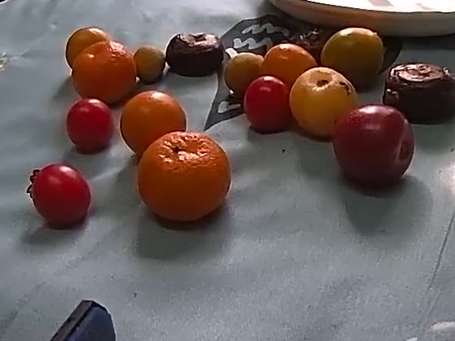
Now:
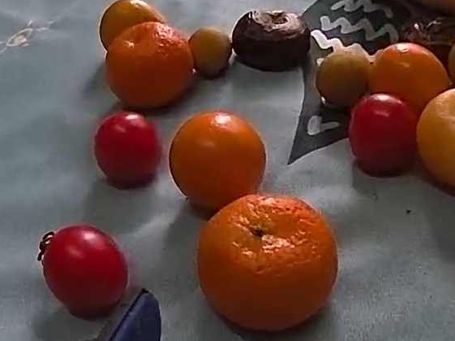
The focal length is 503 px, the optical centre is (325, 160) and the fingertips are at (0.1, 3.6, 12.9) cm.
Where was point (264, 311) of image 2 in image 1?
[180, 202]
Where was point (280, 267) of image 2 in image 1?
[190, 168]
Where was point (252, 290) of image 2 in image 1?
[172, 185]
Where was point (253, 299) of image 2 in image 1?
[172, 192]
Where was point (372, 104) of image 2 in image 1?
[259, 83]
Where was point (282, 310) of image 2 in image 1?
[193, 202]
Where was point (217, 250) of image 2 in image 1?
[149, 162]
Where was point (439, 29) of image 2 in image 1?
[317, 37]
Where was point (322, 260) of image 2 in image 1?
[218, 168]
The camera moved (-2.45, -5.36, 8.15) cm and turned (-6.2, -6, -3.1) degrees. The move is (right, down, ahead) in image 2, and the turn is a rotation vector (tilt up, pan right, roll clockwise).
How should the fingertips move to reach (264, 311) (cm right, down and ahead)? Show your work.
In image 1: (180, 202)
Lens distortion: small
Corrected for the turn = (180, 202) rotated by (6.2, 6, 3.1) degrees = (235, 141)
Disparity in y = 141 − 311 = -170 px
Pixels from centre = 141 − 160 = -19 px
Depth = (focal length × move down − pixels from centre × move ahead) ÷ disparity = (503 × (-5.36) − (-19) × 8.15) ÷ (-170) = (-2696.08 − (-154.85)) ÷ (-170) = -2541.23 ÷ (-170) = 14.9 cm
Right of the camera ≈ -1.9 cm
Down from the camera ≈ 4.6 cm
Offset = (right, down, depth) − fingertips = (-1.9, 4.6, 14.9) − (0.1, 3.6, 12.9) = (-2.0, 1.0, 2.0) cm
Would the fingertips close on that exact spot? no
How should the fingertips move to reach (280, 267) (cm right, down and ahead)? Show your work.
In image 1: (190, 168)
Lens distortion: small
Corrected for the turn = (190, 168) rotated by (6.2, 6, 3.1) degrees = (246, 108)
Disparity in y = 108 − 267 = -159 px
Pixels from centre = 108 − 160 = -52 px
Depth = (focal length × move down − pixels from centre × move ahead) ÷ disparity = (503 × (-5.36) − (-52) × 8.15) ÷ (-159) = (-2696.08 − (-423.8)) ÷ (-159) = -2272.28 ÷ (-159) = 14.3 cm
Right of the camera = (x − centre x) × depth ÷ focal length = (280 − 325) × 14.3 ÷ 503 = -1.3 cm
Down from the camera = (y − centre y) × depth ÷ focal length = (267 − 160) × 14.3 ÷ 503 = 3.0 cm
Offset = (right, down, depth) − fingertips = (-1.3, 3.0, 14.3) − (0.1, 3.6, 12.9) = (-1.4, -0.6, 1.4) cm
Would the fingertips close on that exact spot? maybe
